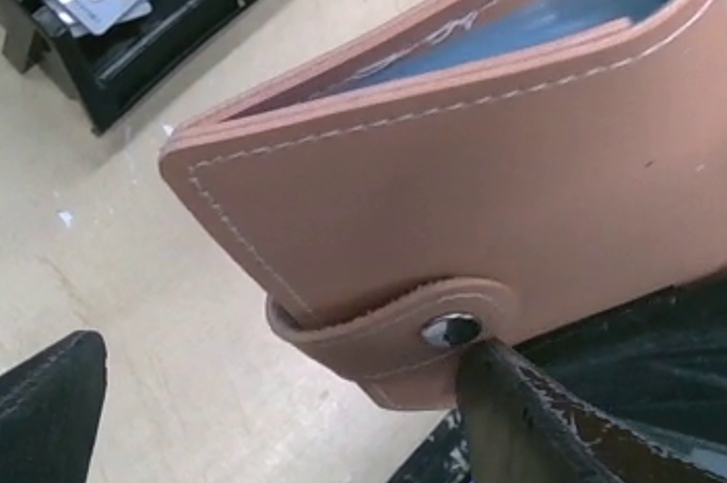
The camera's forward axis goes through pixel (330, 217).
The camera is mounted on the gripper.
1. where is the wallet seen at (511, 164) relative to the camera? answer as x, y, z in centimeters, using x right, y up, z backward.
(2.2, 0.7, -10.0)
